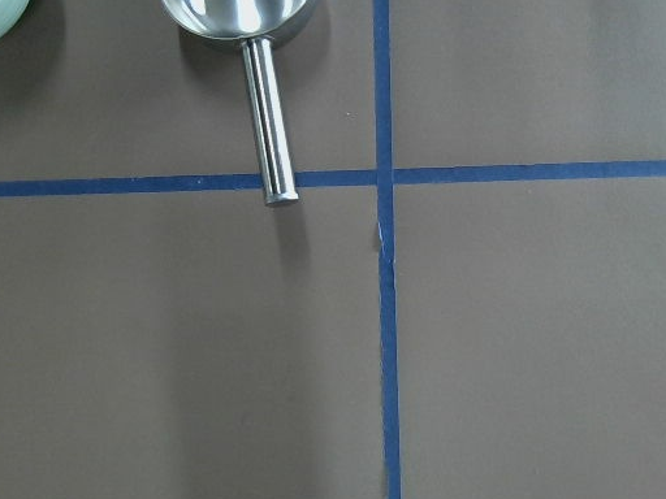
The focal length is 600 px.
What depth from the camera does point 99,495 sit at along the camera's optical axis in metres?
0.395

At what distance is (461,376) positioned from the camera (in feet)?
1.238

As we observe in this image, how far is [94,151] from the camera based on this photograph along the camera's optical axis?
0.392 meters

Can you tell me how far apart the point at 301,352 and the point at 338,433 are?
56mm

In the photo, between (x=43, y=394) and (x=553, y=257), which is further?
(x=43, y=394)

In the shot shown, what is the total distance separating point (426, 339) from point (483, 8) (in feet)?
0.699

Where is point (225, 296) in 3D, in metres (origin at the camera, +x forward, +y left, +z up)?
(0.387, 0.068, -0.030)

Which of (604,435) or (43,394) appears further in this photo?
(43,394)

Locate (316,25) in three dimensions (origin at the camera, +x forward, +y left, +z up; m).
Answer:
(0.380, 0.010, 0.144)

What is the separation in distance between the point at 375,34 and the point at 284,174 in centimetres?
12.1

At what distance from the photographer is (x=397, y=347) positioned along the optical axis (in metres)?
0.380

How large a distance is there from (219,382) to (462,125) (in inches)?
8.83

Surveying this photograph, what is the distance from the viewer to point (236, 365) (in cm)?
38.8

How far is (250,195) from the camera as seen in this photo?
1.264ft

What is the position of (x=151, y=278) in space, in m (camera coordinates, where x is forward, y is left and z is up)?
(0.391, 0.116, -0.018)

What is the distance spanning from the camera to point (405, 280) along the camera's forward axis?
0.379 metres

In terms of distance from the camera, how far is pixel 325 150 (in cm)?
38.1

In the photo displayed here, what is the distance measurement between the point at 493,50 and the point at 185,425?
1.010 ft

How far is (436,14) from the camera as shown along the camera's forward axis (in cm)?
37.4

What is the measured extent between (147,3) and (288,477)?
0.316 meters
